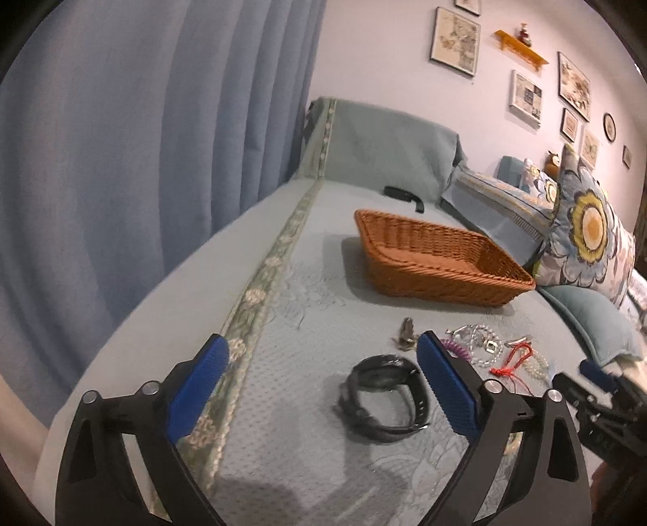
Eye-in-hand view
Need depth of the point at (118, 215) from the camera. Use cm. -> 26.1 cm or so.
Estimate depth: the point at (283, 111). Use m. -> The point at (283, 111) sits about 0.756 m away.
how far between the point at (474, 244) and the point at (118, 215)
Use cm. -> Around 62.2 cm, point to point.
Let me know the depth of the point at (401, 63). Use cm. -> The depth is 99.6 cm.
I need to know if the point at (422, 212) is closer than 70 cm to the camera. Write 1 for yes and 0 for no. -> 0
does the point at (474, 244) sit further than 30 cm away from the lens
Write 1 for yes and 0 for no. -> 1
